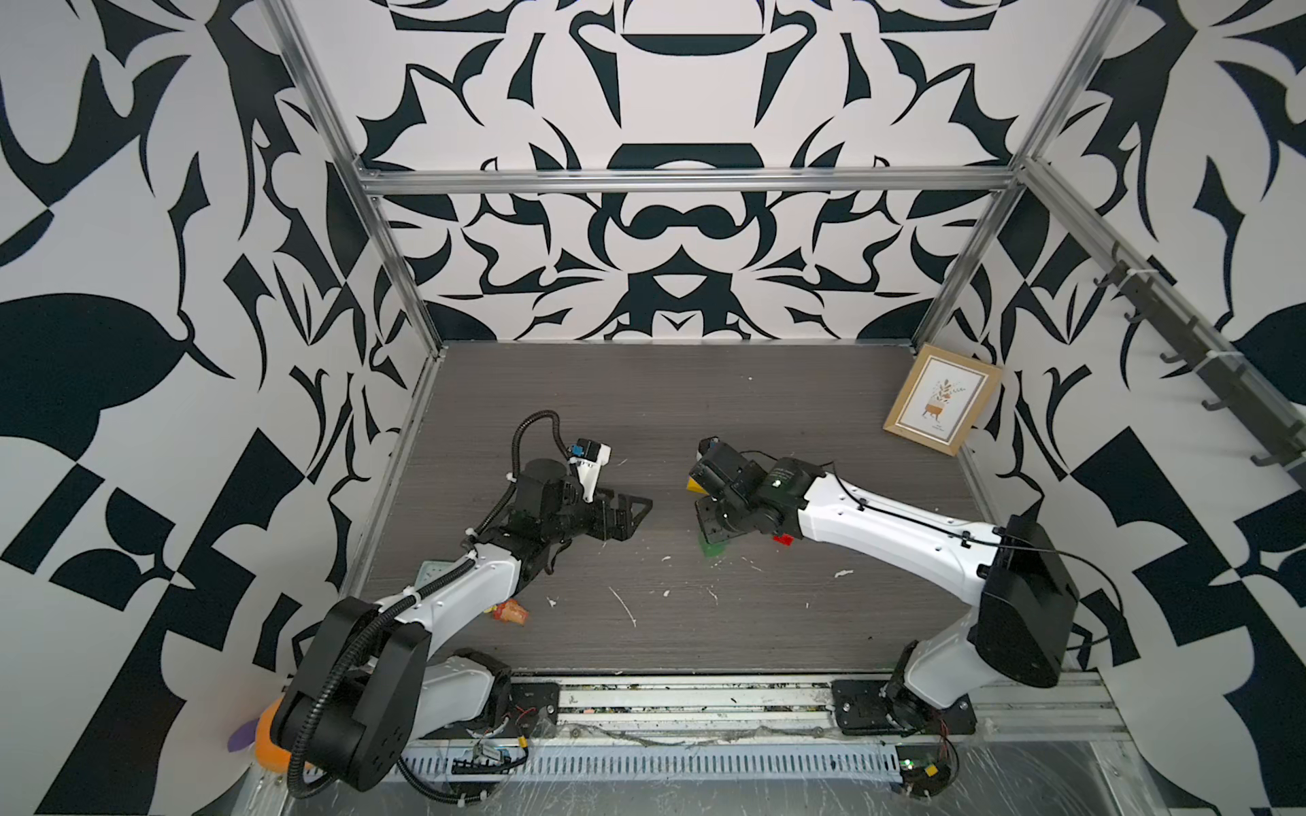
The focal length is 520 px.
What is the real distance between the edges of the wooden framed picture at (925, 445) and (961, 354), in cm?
19.1
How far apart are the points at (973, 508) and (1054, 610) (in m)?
0.57
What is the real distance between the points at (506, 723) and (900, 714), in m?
0.54
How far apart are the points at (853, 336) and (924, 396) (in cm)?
29.7
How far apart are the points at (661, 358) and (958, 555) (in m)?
0.85
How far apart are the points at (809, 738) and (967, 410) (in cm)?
65.5
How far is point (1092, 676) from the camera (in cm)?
80.0
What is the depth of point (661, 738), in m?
0.74
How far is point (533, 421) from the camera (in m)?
0.66
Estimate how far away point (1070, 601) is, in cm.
47.1
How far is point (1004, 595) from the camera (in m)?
0.42
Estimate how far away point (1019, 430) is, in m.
0.95
